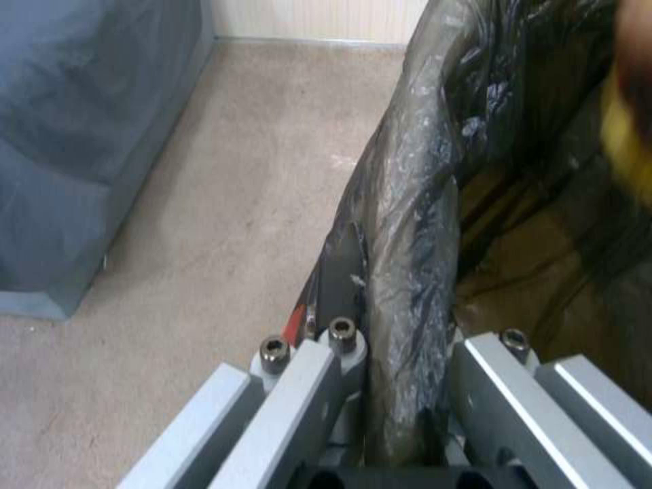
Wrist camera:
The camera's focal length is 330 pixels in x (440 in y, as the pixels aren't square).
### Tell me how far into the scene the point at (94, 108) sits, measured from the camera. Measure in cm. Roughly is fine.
Roughly 50 centimetres.

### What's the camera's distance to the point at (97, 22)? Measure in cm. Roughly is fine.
Roughly 50 centimetres.

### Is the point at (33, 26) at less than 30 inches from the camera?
Yes.

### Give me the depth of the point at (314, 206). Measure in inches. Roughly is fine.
Roughly 27 inches.

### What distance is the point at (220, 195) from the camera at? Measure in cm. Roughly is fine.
Roughly 70 centimetres.

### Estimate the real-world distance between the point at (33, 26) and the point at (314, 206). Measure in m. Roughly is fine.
Roughly 0.47 metres.

